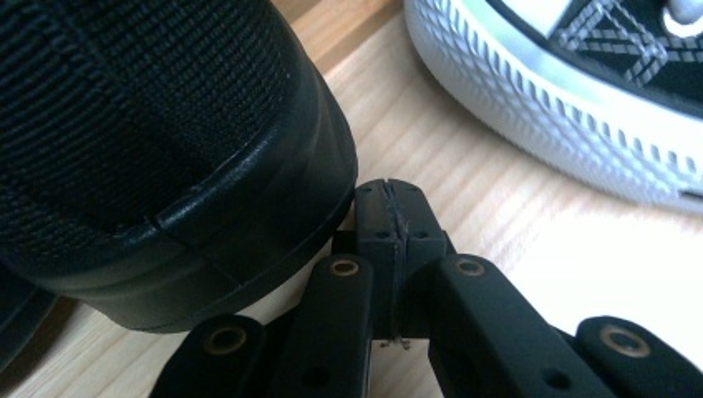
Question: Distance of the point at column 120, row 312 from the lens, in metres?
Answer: 0.081 metres

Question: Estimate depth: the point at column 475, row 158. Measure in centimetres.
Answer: 11.9 centimetres

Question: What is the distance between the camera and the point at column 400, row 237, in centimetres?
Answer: 7.9 centimetres

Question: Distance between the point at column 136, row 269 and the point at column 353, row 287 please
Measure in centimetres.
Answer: 4.2 centimetres

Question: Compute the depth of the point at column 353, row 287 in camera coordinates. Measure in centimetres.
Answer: 6.6 centimetres

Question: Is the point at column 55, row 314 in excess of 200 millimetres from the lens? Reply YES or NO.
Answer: NO

